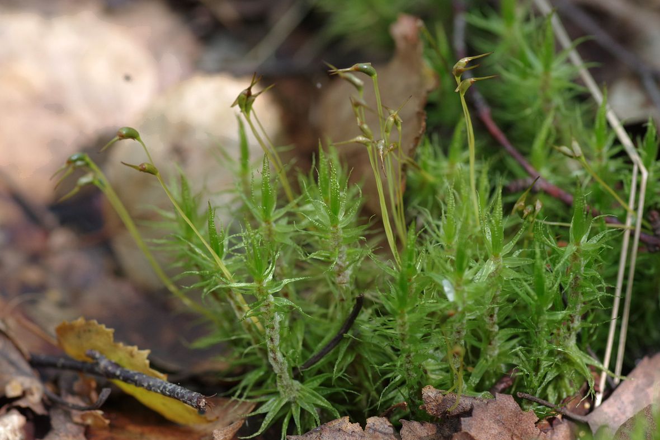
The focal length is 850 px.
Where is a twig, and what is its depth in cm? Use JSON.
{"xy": [122, 375], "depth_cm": 10.2}
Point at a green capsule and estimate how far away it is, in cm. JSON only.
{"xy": [463, 65], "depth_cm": 8.7}
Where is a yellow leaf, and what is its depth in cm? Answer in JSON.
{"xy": [125, 359], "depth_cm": 10.4}
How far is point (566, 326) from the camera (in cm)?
9.4
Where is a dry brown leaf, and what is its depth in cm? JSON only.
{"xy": [184, 148], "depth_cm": 13.6}
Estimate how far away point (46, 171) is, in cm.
14.9
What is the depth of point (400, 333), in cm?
9.2
